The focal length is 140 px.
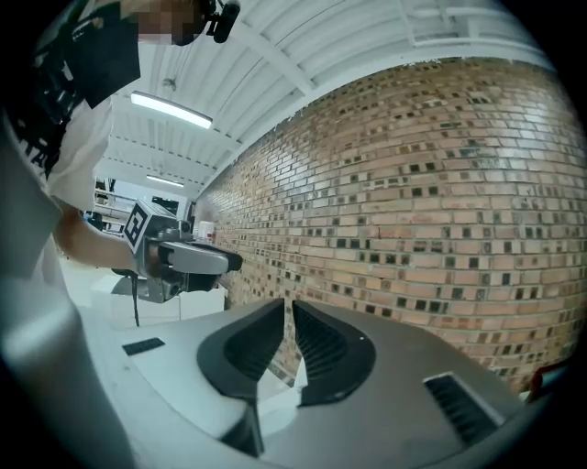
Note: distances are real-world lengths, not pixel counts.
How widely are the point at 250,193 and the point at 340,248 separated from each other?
119.2 cm

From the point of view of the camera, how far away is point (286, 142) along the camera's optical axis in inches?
47.84

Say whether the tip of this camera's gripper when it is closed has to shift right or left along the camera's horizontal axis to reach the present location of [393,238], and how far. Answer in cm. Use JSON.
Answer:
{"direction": "right", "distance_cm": 47.7}

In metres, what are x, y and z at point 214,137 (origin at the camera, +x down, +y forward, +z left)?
(-1.739, 2.083, 1.378)

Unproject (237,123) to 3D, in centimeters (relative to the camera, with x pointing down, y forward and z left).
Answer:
(-179.8, 186.0, 85.4)

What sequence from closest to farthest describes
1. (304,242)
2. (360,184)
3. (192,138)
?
(360,184)
(304,242)
(192,138)

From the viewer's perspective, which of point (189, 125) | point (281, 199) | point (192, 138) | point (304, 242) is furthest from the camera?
point (192, 138)

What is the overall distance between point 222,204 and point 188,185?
10.202ft

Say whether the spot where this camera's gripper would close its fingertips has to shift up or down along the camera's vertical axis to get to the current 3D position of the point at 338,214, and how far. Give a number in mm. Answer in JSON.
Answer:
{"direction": "up", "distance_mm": 148}

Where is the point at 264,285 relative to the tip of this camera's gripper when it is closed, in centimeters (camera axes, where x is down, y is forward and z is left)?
(39.3, 99.0, 19.4)

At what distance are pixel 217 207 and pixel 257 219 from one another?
1.44 m

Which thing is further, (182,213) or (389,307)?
(182,213)

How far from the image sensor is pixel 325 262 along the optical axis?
76.1cm

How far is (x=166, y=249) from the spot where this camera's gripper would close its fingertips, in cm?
17.0

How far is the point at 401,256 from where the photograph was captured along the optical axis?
19.75 inches

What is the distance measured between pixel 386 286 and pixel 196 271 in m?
0.69

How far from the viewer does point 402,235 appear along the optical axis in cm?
51.1

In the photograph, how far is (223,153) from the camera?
2.71 m

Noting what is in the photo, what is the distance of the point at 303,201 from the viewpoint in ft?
3.11

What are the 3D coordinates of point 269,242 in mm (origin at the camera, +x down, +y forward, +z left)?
(88, 1135, 163)

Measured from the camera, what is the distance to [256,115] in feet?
5.63

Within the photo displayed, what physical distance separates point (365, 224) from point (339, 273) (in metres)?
0.28

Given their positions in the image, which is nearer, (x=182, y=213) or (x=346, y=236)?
(x=346, y=236)

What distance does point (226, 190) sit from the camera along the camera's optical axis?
2171mm

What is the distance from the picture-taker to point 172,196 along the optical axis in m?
4.00

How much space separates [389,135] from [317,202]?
23.30 inches

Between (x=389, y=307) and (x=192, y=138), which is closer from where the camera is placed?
(x=389, y=307)
